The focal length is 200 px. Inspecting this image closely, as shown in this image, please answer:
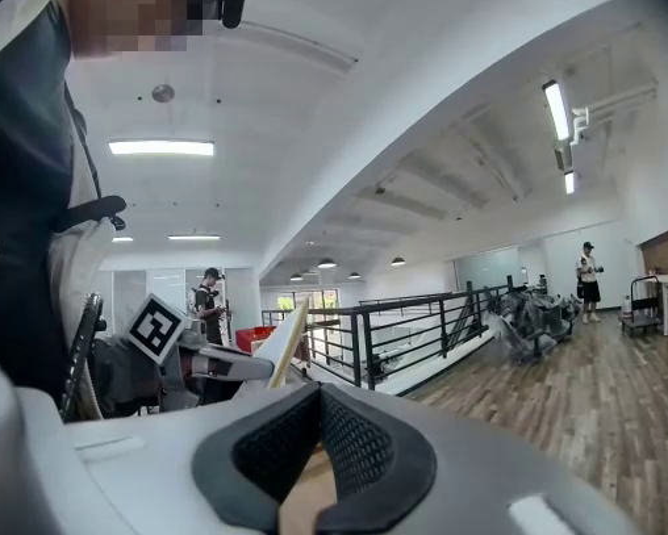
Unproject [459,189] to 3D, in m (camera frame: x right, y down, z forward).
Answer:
(3.160, -1.989, 4.449)

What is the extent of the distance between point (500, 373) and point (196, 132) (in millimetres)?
5190

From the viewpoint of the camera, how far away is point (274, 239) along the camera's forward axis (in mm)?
4339

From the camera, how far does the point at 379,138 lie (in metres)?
1.422

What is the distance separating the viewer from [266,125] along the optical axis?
250.1 cm

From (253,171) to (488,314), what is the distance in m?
4.564

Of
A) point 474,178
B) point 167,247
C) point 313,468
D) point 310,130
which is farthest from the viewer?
point 167,247

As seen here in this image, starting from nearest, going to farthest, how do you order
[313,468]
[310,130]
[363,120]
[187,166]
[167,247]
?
[313,468] < [363,120] < [310,130] < [187,166] < [167,247]

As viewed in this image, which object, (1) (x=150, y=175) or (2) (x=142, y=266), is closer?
(1) (x=150, y=175)

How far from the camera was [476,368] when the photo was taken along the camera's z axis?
6.935 feet

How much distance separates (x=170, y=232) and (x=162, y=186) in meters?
1.901

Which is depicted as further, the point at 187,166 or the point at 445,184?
the point at 445,184

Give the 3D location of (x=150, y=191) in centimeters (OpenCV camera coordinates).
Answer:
(-387.5, -172.6, 316.6)

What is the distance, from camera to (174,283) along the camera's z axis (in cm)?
465.2

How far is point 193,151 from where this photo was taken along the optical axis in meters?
1.780

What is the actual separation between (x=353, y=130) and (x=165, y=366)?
2.144 metres

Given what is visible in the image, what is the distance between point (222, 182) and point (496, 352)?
5844mm

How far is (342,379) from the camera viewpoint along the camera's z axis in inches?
82.41

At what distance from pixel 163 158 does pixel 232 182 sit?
1.397m

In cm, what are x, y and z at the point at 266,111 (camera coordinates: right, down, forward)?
(-88.4, -214.7, 225.0)

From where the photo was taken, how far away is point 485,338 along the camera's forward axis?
3.152 metres

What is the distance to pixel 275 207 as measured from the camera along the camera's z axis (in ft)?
13.823
